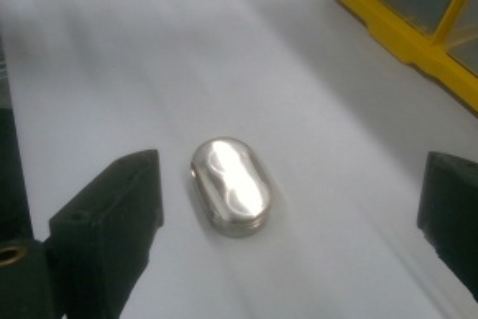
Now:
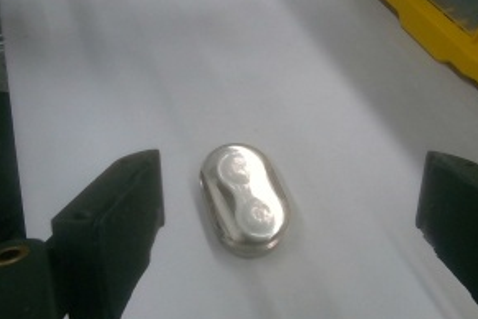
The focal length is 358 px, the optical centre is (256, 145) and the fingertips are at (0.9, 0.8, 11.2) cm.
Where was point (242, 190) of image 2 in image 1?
[229, 177]
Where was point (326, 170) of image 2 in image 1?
[305, 159]
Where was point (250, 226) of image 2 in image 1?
[238, 207]
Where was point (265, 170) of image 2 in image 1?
[250, 159]
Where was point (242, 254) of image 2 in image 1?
[231, 234]
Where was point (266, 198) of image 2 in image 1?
[252, 183]
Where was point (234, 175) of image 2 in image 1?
[222, 164]
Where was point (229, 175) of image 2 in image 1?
[217, 165]
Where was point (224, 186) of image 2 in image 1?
[213, 175]
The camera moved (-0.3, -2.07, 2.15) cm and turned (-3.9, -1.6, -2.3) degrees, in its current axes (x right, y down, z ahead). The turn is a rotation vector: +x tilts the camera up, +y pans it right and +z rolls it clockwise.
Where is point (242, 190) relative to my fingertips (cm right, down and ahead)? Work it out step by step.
In image 1: (229, 177)
Lens distortion: small
Corrected for the turn = (229, 177) rotated by (3.9, 1.6, 2.3) degrees = (238, 152)
Parallax in y = 152 − 190 = -38 px
Pixels from centre = 152 − 145 = 7 px
Depth = (focal length × move down − pixels from centre × move ahead) ÷ parallax = (358 × (-2.07) − 7 × 2.15) ÷ (-38) = (-741.06 − 15.05) ÷ (-38) = -756.11 ÷ (-38) = 19.9 cm
Right of the camera = (x − centre x) × depth ÷ focal length = (242 − 256) × 19.9 ÷ 358 = -0.8 cm
Down from the camera = (y − centre y) × depth ÷ focal length = (190 − 145) × 19.9 ÷ 358 = 2.5 cm
Offset = (right, down, depth) − fingertips = (-0.8, 2.5, 19.9) − (0.9, 0.8, 11.2) = (-1.7, 1.7, 8.7) cm
If I closed now, would that point be between the fingertips? no
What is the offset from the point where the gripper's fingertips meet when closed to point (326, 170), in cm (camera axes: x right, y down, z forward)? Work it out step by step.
In image 1: (305, 159)
Lens distortion: small
Corrected for the turn = (305, 159) rotated by (3.9, 1.6, 2.3) degrees = (315, 137)
Parallax in y = 137 − 170 = -33 px
Pixels from centre = 137 − 145 = -8 px
Depth = (focal length × move down − pixels from centre × move ahead) ÷ parallax = (358 × (-2.07) − (-8) × 2.15) ÷ (-33) = (-741.06 − (-17.2)) ÷ (-33) = -723.86 ÷ (-33) = 21.9 cm
Right of the camera = (x − centre x) × depth ÷ focal length = (326 − 256) × 21.9 ÷ 358 = 4.3 cm
Down from the camera = (y − centre y) × depth ÷ focal length = (170 − 145) × 21.9 ÷ 358 = 1.5 cm
Offset = (right, down, depth) − fingertips = (4.3, 1.5, 21.9) − (0.9, 0.8, 11.2) = (3.4, 0.7, 10.7) cm
If I closed now, would that point be between the fingertips? no
